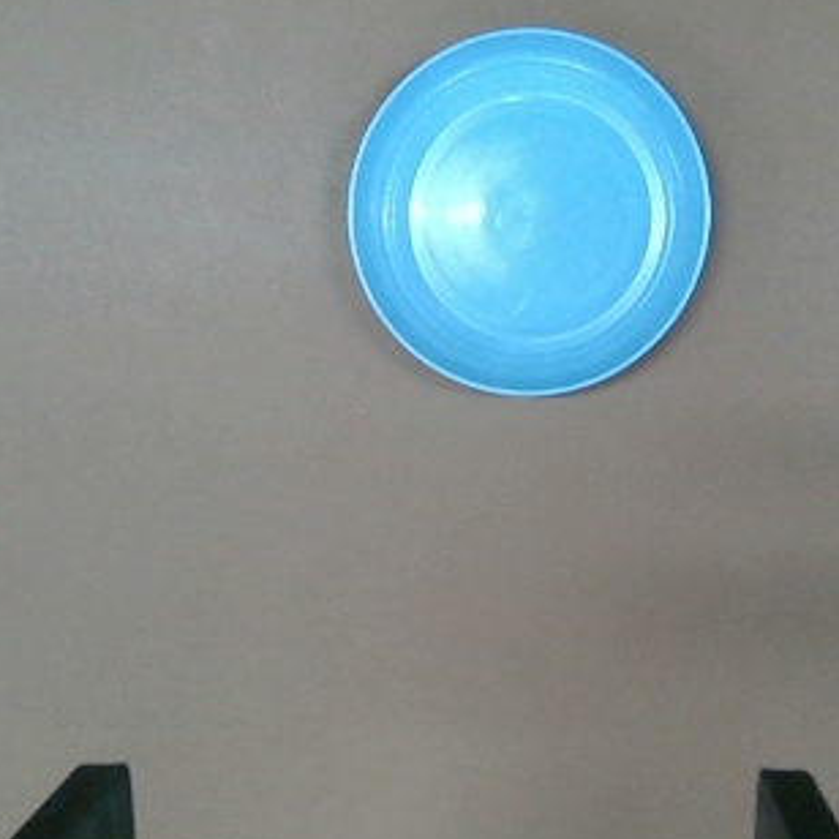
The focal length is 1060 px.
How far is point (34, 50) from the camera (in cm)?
60.2
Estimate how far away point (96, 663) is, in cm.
64.9
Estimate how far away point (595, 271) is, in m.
0.600
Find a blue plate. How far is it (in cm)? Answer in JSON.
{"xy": [529, 181], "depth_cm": 59.5}
